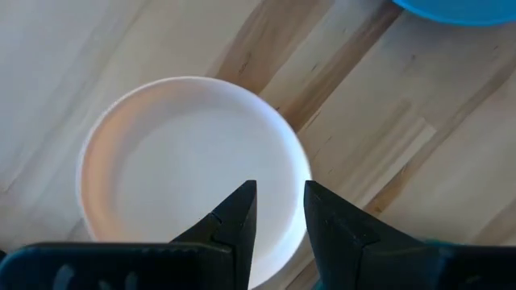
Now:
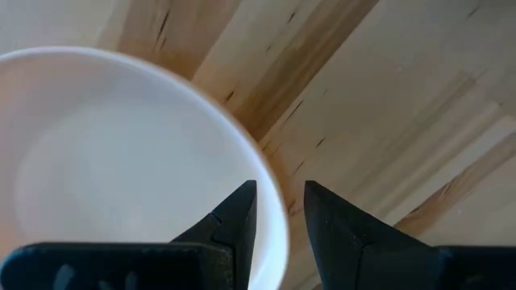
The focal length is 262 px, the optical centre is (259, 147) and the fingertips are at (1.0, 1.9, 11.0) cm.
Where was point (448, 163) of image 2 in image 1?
[403, 153]
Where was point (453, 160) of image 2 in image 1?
[405, 151]
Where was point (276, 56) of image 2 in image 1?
[306, 86]
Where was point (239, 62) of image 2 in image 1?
[285, 88]
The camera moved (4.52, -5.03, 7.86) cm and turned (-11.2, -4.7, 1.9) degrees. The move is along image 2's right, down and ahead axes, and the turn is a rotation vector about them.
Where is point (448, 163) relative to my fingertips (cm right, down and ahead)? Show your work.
Same point in image 1: (403, 153)
Lens distortion: small
Corrected for the turn = (403, 153) rotated by (11.2, 4.7, -1.9) degrees = (434, 95)
Disparity in y = 95 - 163 = -68 px
Pixels from centre = 95 - 147 = -52 px
Depth = (focal length · move down - pixels from centre · move ahead) / disparity = (262 · (-5.03) - (-52) · 7.86) / (-68) = (-1317.86 - (-408.72)) / (-68) = -909.14 / (-68) = 13.4 cm
Right of the camera ≈ 9.8 cm
Down from the camera ≈ 0.9 cm
From the fingertips = (right, down, depth) - fingertips = (9.8, 0.9, 13.4) - (1.0, 1.9, 11.0) = (8.8, -1.0, 2.4) cm
Is that point where the fingertips would close? no
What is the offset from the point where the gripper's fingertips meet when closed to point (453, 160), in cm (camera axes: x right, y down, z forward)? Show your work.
Same point in image 1: (405, 151)
Lens distortion: small
Corrected for the turn = (405, 151) rotated by (11.2, 4.7, -1.9) degrees = (437, 92)
Disparity in y = 92 - 160 = -68 px
Pixels from centre = 92 - 147 = -55 px
Depth = (focal length · move down - pixels from centre · move ahead) / disparity = (262 · (-5.03) - (-55) · 7.86) / (-68) = (-1317.86 - (-432.3)) / (-68) = -885.56 / (-68) = 13.0 cm
Right of the camera = (x - centre x) · depth / focal length = (453 - 259) · 13.0 / 262 = 9.6 cm
Down from the camera = (y - centre y) · depth / focal length = (160 - 147) · 13.0 / 262 = 0.6 cm
From the fingertips = (right, down, depth) - fingertips = (9.6, 0.6, 13.0) - (1.0, 1.9, 11.0) = (8.6, -1.3, 2.0) cm
Is that point where the fingertips would close? no
